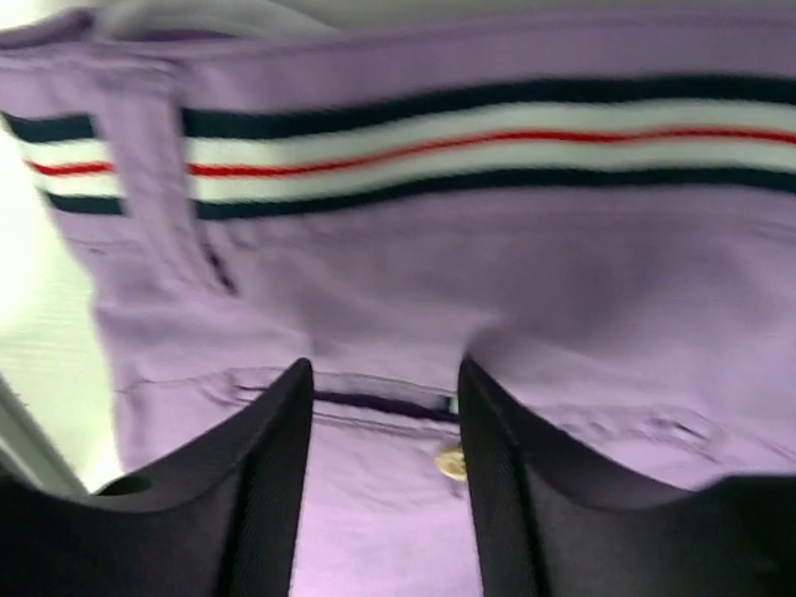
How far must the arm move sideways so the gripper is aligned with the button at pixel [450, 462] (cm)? right: 1.9 cm
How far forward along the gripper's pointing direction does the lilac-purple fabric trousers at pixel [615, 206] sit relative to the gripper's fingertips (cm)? 0.6 cm
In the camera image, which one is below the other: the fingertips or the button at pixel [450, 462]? the button at pixel [450, 462]
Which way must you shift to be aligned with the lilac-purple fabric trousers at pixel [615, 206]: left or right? right
